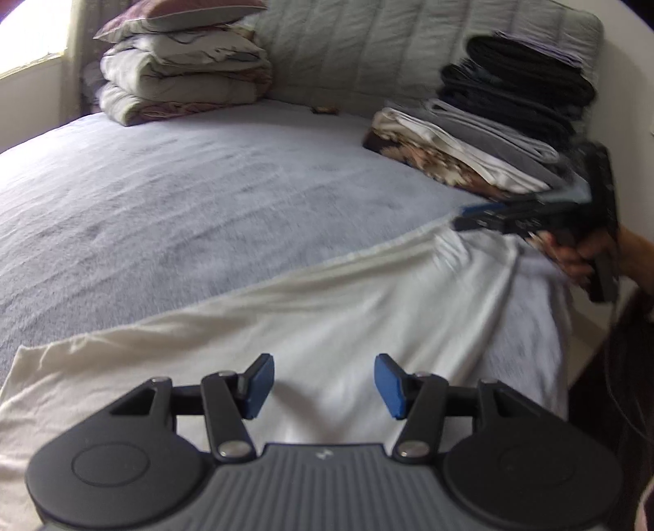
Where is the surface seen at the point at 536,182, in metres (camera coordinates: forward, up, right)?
(0.377, 0.166, 0.335)

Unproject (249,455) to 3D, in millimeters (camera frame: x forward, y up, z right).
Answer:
(60, -38, -17)

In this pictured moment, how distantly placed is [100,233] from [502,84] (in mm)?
636

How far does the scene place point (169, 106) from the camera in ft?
2.364

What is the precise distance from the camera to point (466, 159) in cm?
44.6

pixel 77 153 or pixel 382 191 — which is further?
pixel 77 153

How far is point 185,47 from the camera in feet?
1.974

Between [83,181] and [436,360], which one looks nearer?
[436,360]

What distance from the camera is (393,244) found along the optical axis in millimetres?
295

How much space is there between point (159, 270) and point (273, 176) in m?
0.236

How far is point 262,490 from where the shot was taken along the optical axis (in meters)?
0.049

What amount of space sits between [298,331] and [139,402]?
12.6 centimetres

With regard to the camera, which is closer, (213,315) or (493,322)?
(213,315)

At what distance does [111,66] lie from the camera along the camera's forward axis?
71.3cm

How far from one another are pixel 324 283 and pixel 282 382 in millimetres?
89

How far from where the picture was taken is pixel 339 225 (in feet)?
1.040

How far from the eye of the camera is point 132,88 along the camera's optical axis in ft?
2.076

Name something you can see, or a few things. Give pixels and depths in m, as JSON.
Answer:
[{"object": "cream garment", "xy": [319, 326], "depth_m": 0.200}, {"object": "grey bed", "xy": [171, 213], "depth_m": 0.305}, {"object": "padded headboard", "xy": [368, 53], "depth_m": 0.744}]
